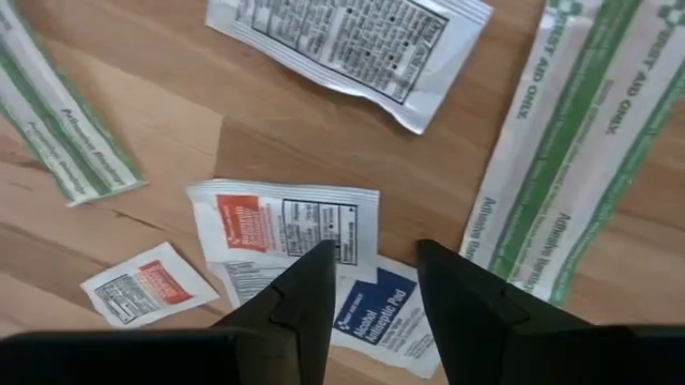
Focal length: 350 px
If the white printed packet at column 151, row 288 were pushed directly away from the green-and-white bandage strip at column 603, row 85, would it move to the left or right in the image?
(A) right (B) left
(B)
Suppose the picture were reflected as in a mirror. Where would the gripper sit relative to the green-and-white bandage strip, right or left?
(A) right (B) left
(A)
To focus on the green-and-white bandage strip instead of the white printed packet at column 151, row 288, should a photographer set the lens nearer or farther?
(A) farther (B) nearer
(B)
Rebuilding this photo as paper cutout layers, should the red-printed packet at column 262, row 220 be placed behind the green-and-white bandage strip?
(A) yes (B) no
(A)
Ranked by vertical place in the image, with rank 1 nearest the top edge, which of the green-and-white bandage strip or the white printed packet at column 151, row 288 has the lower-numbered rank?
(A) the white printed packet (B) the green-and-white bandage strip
(B)
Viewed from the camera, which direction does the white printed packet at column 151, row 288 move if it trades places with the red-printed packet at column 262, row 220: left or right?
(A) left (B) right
(B)
